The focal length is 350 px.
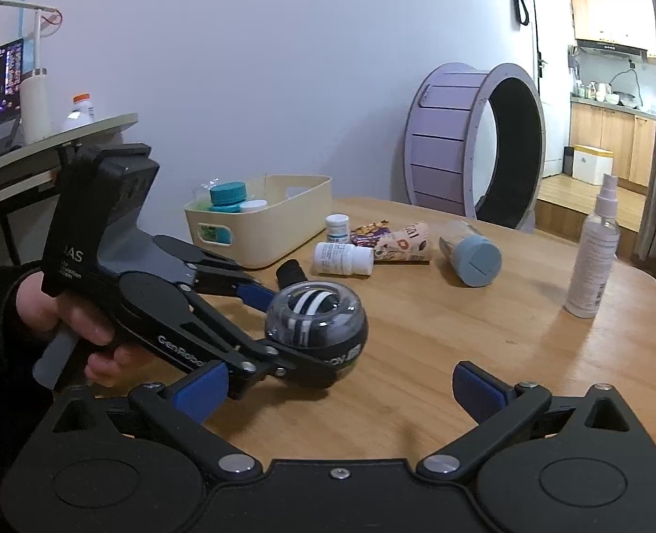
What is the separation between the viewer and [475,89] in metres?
1.011

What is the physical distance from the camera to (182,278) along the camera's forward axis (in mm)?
204

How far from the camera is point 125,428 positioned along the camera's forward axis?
0.079 metres

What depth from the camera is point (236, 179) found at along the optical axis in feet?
3.361

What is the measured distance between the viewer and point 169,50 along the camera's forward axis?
2.453 ft

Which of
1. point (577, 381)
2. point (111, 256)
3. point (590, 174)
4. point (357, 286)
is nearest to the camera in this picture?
point (111, 256)

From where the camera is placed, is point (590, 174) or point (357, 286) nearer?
point (357, 286)

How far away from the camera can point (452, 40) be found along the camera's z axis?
1.334 m

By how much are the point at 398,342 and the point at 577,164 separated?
3.140 m

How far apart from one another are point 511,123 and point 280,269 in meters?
1.627

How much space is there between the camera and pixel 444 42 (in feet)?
4.297

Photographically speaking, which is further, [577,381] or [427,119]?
[427,119]

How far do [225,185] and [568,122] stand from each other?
3414mm

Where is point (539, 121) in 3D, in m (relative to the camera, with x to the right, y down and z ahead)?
(0.987, -0.697, 1.329)

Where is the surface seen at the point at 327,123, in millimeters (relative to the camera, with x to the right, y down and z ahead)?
(-5, -493, 1137)

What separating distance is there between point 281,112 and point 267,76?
126mm

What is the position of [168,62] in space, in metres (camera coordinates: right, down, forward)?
(-0.436, -0.556, 0.761)

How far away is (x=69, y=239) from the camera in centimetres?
15.1

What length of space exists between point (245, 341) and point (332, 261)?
0.629 ft

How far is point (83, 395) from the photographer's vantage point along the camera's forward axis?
75 millimetres

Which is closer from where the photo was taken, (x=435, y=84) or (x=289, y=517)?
(x=289, y=517)

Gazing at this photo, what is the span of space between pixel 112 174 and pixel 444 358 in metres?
0.245

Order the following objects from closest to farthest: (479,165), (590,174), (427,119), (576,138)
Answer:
(427,119) → (479,165) → (590,174) → (576,138)
